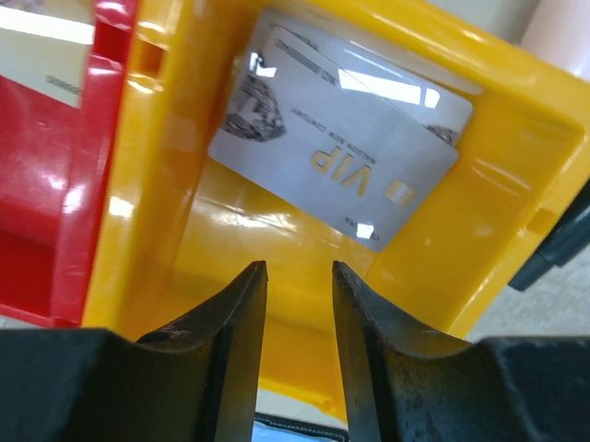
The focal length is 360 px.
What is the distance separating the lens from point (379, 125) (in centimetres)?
13.8

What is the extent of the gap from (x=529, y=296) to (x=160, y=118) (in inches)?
8.43

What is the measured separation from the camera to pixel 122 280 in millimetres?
108

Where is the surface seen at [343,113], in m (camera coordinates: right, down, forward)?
(0.015, -0.042, 0.136)

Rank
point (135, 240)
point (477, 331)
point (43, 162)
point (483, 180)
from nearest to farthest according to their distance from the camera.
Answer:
point (135, 240) < point (483, 180) < point (43, 162) < point (477, 331)

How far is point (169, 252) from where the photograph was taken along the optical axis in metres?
0.163

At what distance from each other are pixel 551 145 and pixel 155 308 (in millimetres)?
175

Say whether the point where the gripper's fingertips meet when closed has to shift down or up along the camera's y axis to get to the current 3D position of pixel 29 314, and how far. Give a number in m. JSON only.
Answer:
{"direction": "down", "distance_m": 0.020}

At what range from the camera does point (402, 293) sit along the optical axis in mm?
154

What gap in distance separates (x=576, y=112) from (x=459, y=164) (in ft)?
0.177

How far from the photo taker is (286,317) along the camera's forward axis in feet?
0.686

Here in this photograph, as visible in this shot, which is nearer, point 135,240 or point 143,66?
point 143,66

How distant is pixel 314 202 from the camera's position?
0.151 metres

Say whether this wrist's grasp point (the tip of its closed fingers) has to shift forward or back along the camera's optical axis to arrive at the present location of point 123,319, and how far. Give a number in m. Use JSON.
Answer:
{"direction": "back", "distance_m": 0.027}

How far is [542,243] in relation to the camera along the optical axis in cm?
16.2

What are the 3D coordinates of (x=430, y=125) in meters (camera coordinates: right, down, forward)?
(0.049, -0.039, 0.138)

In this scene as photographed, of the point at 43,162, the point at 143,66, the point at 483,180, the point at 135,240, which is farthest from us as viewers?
the point at 43,162

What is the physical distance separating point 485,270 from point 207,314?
84 mm

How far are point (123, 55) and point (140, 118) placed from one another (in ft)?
0.046

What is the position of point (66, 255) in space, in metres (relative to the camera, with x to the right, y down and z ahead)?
(-0.068, 0.008, 0.104)

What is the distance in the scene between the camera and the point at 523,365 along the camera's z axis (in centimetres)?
3.2

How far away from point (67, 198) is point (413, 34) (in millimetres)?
97

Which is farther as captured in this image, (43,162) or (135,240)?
(43,162)

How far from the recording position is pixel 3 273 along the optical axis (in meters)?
0.165

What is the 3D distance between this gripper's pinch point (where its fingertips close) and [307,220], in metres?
0.041

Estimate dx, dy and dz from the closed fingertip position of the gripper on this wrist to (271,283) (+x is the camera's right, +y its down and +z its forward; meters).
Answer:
(-0.016, 0.013, 0.050)
